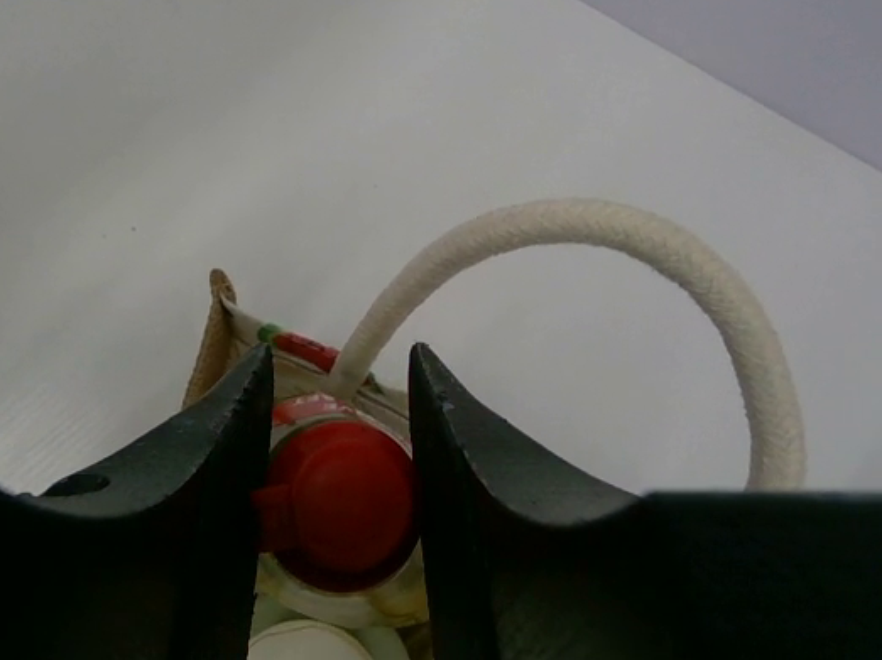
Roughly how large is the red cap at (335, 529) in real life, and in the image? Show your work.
True size ≈ 2.7 cm
Edge pixels: (329, 422), (339, 589)
Size in pixels = √((339 − 329)² + (589 − 422)²) = 167 px
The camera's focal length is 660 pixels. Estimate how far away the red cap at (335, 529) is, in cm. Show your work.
Depth = focal length × true size ÷ size in pixels = 660 × 2.7 ÷ 167 = 10.7 cm
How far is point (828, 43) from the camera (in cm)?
43.8
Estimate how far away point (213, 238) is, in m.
0.407
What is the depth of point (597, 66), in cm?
50.4
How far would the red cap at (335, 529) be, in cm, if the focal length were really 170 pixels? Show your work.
Depth = focal length × true size ÷ size in pixels = 170 × 2.7 ÷ 167 = 2.7 cm
